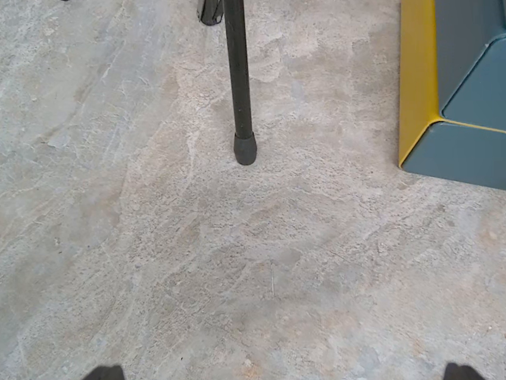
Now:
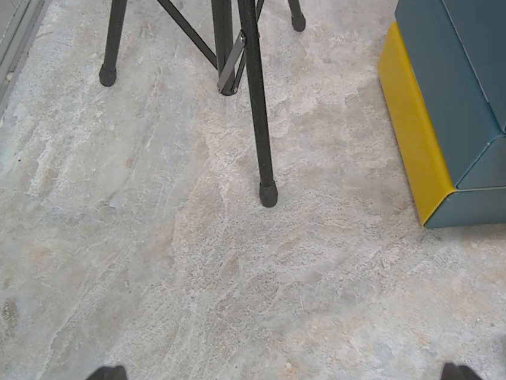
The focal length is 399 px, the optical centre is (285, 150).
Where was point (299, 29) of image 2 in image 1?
out of view
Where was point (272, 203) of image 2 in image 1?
[249, 160]
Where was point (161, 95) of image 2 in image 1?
[128, 17]
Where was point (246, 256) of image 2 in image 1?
[209, 222]
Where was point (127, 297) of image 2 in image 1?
[55, 259]
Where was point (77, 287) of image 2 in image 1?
out of view
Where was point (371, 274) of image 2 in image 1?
[363, 259]
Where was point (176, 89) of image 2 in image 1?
[147, 12]
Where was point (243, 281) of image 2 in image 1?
[203, 252]
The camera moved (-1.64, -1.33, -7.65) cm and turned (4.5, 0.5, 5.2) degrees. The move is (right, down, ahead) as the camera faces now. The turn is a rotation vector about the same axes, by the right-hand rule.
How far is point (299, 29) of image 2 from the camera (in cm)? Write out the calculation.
Match in image 1: out of view, so can't triangulate
Depth by eye ≈ 50.8 cm
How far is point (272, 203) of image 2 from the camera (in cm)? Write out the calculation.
Match in image 1: (249, 160)
Lens distortion: small
Corrected for the turn = (249, 160) rotated by (-4.5, -0.5, -5.2) degrees = (248, 195)
Disparity in x = 248 - 272 = -24 px
Pixels from centre = 248 - 285 = -37 px
Depth = (focal length × move right - pixels from centre × move ahead) / disparity = (399 × (-1.64) - (-37) × (-7.65)) / (-24) = (-654.36 - 283.05) / (-24) = -937.41 / (-24) = 39.1 cm
